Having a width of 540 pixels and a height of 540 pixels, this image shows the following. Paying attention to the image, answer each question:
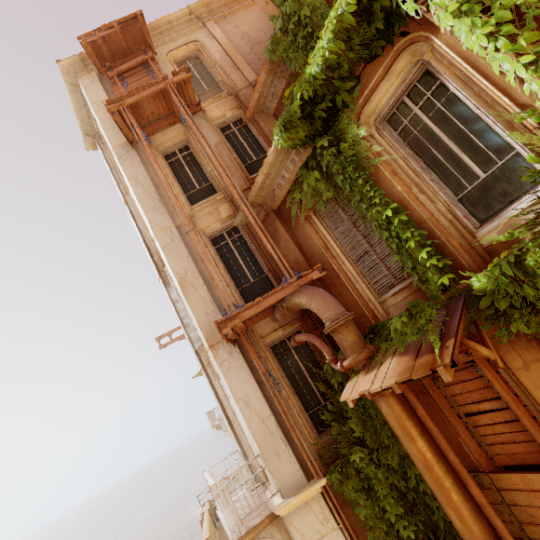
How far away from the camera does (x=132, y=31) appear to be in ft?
34.9

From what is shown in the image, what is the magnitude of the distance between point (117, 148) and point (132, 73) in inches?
142

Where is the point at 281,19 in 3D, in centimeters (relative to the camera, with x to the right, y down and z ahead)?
(31, -693, 836)

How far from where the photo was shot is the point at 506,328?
14.4ft

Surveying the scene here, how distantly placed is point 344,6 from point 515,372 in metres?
6.06

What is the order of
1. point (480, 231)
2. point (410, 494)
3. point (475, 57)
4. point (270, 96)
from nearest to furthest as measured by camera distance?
1. point (475, 57)
2. point (480, 231)
3. point (410, 494)
4. point (270, 96)

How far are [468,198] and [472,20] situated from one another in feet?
7.73

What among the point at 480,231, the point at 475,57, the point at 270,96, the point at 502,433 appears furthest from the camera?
the point at 270,96

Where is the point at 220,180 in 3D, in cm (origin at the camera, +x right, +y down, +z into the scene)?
(-165, -295, 982)

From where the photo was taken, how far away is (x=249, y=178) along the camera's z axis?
9839mm

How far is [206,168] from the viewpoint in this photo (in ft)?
33.5

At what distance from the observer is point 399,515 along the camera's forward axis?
19.8 feet

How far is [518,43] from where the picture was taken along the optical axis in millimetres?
3398

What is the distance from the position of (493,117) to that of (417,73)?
1.53 m

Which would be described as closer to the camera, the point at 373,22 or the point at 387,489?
the point at 373,22

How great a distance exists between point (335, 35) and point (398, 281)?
4.40 meters

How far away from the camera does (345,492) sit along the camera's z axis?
253 inches

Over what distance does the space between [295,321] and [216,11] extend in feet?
42.7

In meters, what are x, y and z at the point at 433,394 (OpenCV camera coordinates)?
(3.11, 2.38, 5.73)

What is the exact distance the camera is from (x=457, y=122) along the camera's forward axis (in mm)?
4784

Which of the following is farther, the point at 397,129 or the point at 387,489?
the point at 387,489

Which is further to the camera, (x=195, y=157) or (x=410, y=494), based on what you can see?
(x=195, y=157)

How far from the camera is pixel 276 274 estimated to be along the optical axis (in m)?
8.72
